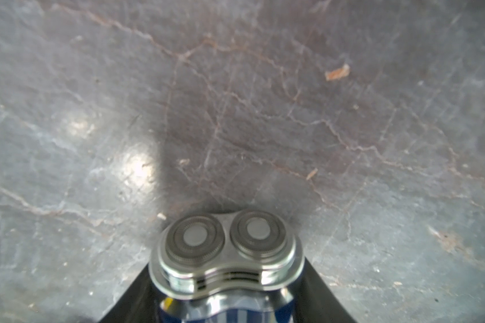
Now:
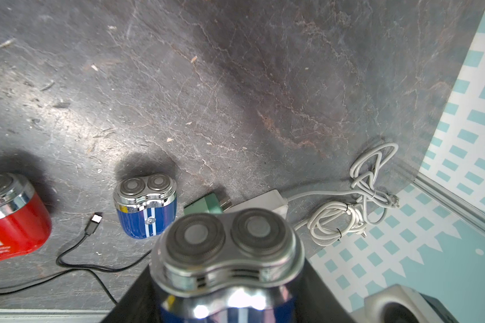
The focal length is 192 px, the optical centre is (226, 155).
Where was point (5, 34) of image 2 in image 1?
[55, 200]
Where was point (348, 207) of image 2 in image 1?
out of view
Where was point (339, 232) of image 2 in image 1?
out of view
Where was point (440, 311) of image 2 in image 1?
moved
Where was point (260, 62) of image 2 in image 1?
[442, 151]
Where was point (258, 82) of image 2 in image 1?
[435, 184]
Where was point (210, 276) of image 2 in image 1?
moved
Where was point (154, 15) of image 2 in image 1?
[247, 128]
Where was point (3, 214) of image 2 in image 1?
out of view
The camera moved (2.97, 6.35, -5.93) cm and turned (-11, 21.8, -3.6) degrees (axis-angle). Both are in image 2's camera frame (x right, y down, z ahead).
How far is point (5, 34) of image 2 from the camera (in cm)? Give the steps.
Match in image 1: (55, 200)
Lens distortion: small, but non-square pixels can throw off triangulation
Depth by eye ≈ 10.7 cm
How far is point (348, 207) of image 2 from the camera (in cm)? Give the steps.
Match in image 1: out of view, so can't triangulate
Depth by eye ≈ 43.2 cm
